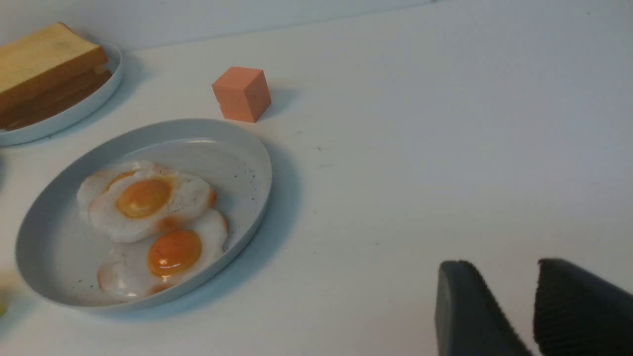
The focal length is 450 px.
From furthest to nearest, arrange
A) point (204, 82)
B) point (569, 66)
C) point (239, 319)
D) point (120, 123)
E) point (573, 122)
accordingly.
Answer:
point (204, 82), point (120, 123), point (569, 66), point (573, 122), point (239, 319)

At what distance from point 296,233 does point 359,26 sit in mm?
305

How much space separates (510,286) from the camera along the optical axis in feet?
0.85

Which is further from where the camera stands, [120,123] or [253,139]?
[120,123]

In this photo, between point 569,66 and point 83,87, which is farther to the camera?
point 83,87

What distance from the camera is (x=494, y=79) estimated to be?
403 mm

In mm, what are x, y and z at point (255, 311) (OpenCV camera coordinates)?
(-42, 75, 270)

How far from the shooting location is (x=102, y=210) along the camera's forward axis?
318 millimetres

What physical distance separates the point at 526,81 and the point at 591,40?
0.307 ft

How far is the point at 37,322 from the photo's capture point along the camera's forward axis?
0.29m

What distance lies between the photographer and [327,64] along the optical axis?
0.47 metres

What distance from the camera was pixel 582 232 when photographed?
10.92 inches

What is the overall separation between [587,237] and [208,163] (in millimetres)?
277

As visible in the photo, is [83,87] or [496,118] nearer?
[496,118]

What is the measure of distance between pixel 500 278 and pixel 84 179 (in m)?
0.32

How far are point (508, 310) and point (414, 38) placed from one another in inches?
12.60

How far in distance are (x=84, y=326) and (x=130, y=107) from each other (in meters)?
0.25

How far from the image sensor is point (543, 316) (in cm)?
10.9

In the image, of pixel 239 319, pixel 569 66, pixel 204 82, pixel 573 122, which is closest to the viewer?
pixel 239 319

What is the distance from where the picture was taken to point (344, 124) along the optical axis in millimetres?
389

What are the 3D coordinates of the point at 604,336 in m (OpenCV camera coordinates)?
(0.050, 0.027, 0.081)

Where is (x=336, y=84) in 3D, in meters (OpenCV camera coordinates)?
(0.010, -0.099, 0.436)

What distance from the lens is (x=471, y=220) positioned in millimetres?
296
